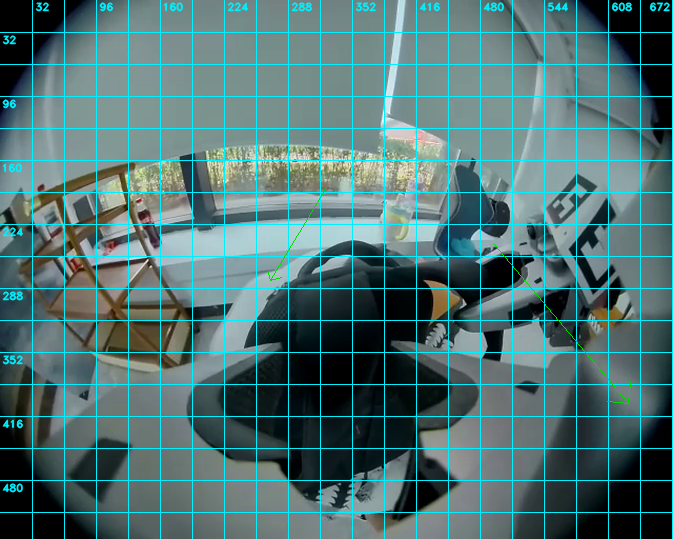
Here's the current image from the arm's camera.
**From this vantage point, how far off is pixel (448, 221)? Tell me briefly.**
Somewhere near 26.5 in.

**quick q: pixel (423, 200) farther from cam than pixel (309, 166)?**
Yes

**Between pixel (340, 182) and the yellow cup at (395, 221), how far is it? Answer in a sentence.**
My estimate is 17.2 in.

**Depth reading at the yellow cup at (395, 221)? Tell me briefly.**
Roughly 28.7 in from the viewpoint.

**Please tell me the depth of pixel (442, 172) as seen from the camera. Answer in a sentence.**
That's 41.0 in.

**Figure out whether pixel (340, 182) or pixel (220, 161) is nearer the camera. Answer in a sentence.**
It looks like pixel (220, 161) is nearer.

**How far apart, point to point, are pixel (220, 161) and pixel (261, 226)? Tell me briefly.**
Roughly 16.6 in in a straight line.

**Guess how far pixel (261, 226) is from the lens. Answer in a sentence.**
It's roughly 29.9 in from the lens.

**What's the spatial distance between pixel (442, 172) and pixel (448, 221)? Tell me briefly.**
Straight line: 28.3 in.

